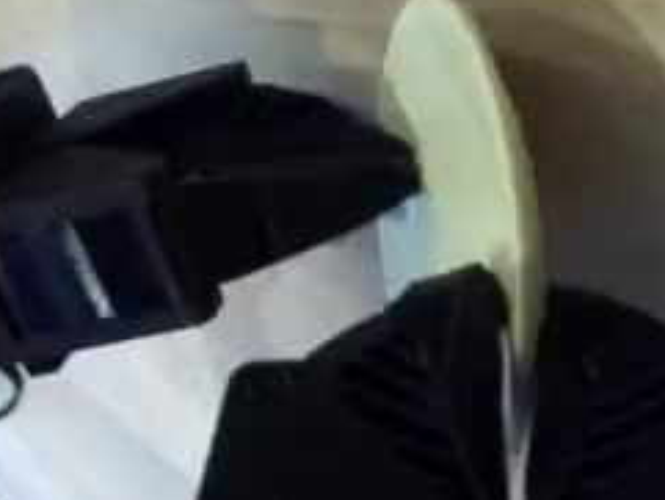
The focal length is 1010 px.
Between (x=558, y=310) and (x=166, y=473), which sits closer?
(x=558, y=310)

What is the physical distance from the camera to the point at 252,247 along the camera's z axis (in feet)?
0.79

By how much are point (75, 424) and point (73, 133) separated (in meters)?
0.34

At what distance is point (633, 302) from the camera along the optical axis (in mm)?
223

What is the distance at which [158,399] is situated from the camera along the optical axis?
0.48 meters

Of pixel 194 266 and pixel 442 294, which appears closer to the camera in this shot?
pixel 442 294

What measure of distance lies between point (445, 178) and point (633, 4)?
0.191 feet

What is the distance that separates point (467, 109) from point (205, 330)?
0.737 feet

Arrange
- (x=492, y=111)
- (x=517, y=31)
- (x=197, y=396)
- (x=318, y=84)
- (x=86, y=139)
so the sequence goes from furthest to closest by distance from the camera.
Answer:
(x=197, y=396), (x=318, y=84), (x=86, y=139), (x=517, y=31), (x=492, y=111)

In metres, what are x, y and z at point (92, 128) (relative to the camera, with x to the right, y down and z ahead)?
(-0.060, -0.031, 0.272)

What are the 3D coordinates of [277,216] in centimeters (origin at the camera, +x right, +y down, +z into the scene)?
(-1.2, -0.8, 24.0)

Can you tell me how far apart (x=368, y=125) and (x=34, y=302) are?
9.0 centimetres

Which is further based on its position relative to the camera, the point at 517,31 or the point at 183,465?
the point at 183,465

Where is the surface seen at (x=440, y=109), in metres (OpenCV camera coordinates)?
(0.024, -0.032, 0.224)

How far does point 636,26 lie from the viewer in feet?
0.65

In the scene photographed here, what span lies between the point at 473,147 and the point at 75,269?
0.307 ft

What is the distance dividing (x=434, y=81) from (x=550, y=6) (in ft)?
0.10

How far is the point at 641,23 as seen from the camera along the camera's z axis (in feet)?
0.64

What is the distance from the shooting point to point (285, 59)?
0.30 metres

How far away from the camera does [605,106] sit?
21.1 centimetres

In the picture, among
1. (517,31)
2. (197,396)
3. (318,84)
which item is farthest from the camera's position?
(197,396)

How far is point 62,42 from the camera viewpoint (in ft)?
1.41

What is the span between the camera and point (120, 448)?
53.9 centimetres
